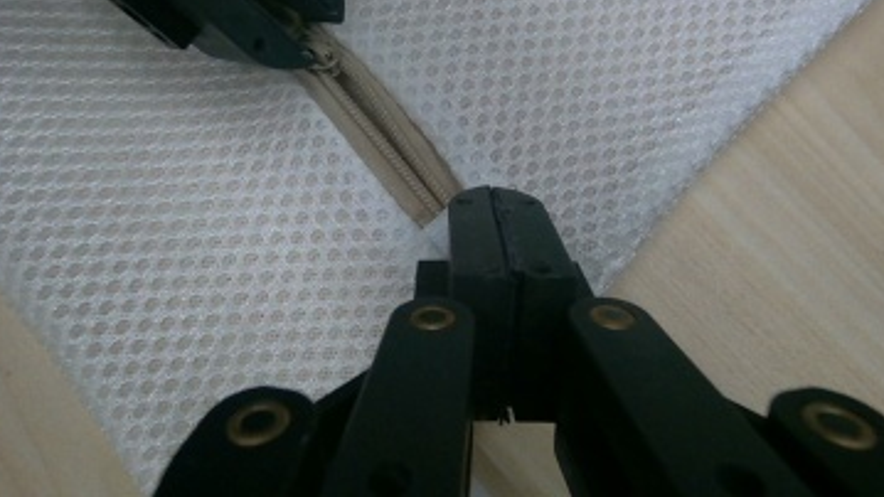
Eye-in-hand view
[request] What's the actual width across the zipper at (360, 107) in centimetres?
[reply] 1.4 centimetres.
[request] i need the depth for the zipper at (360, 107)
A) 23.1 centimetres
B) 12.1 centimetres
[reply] B
